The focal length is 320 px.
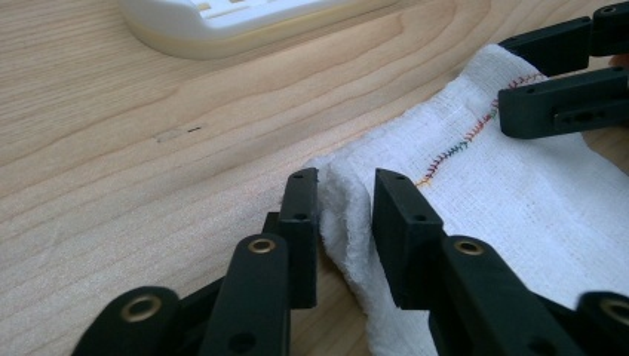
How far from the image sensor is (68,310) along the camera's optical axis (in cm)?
8.7

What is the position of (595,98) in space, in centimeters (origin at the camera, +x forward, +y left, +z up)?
(12.0, -10.6, 3.0)

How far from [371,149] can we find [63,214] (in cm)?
10.5

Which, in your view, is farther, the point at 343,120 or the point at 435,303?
the point at 343,120

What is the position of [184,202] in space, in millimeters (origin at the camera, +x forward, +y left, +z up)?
(109, 44, -8)

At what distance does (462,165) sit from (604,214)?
5.7 centimetres

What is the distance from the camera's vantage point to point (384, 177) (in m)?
0.09

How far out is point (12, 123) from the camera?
0.11m

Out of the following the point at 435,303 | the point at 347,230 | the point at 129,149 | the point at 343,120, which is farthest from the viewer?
the point at 343,120

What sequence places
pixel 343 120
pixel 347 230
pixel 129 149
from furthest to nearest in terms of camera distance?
pixel 343 120 → pixel 129 149 → pixel 347 230

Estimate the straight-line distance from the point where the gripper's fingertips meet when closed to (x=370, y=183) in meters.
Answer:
0.01

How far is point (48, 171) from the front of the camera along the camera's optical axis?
10.6 centimetres

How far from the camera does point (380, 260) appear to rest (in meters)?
0.09

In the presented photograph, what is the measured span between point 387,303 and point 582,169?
4.60 inches

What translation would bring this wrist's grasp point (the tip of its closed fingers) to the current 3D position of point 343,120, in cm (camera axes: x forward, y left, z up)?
(2.6, -0.3, 3.2)

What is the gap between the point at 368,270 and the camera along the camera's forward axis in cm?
8.8

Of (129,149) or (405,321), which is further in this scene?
(129,149)

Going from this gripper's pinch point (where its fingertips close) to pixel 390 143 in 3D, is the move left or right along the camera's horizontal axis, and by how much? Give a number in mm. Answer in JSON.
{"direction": "right", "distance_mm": 20}

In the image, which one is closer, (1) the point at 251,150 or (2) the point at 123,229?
(2) the point at 123,229

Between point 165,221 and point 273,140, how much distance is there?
0.05 metres

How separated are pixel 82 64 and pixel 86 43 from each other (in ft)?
0.04

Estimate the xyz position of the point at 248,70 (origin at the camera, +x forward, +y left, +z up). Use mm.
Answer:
(145, 30, 49)

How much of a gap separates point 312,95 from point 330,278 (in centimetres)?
8.3

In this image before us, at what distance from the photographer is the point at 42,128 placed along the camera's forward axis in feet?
0.37

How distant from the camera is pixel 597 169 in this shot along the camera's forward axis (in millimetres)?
142

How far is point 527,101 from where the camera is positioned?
129mm

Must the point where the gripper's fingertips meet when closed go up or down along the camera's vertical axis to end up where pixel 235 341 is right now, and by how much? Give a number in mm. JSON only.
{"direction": "down", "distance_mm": 17}
